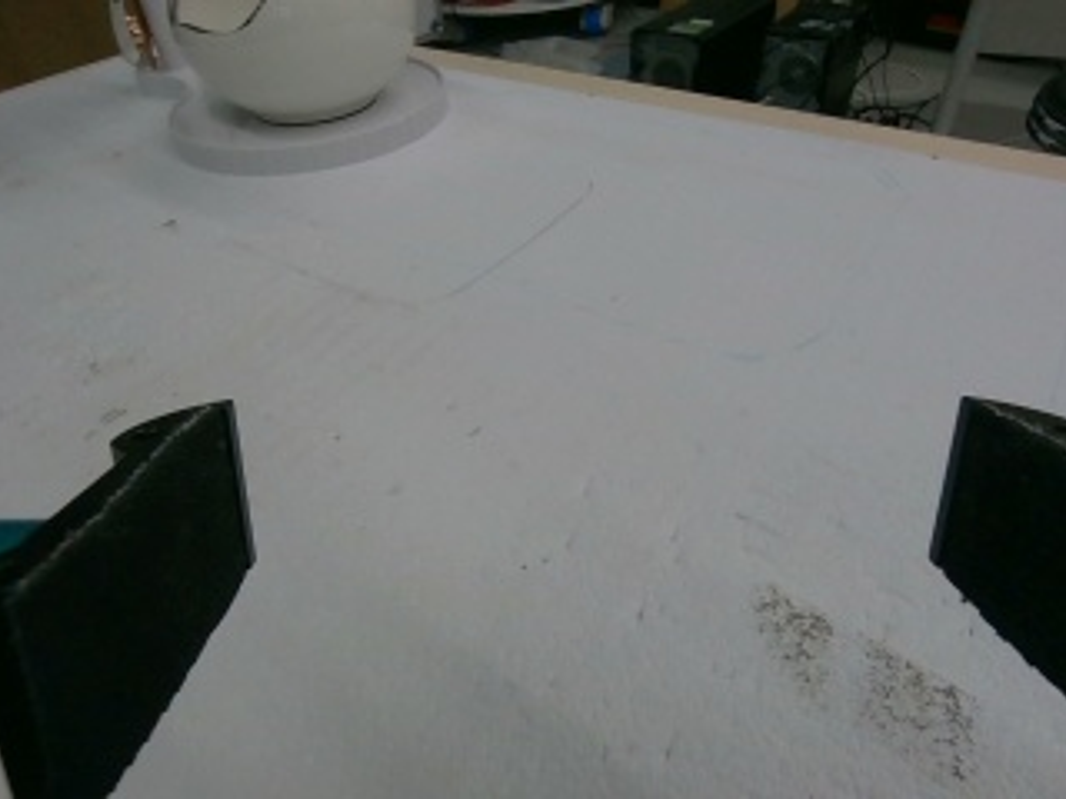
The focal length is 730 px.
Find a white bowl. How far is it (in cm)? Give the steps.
Position in the image: (298, 58)
Endpoints: (188, 61), (404, 61)
Apparent size = 404 - 188 = 216 px
Actual size: about 11.3 cm
Distance from the camera = focal length * actual size / apparent size = 730 * 11.3 / 216 = 38.2 cm
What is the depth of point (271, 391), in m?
0.253
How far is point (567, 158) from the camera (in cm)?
38.2
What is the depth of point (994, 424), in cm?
8.3
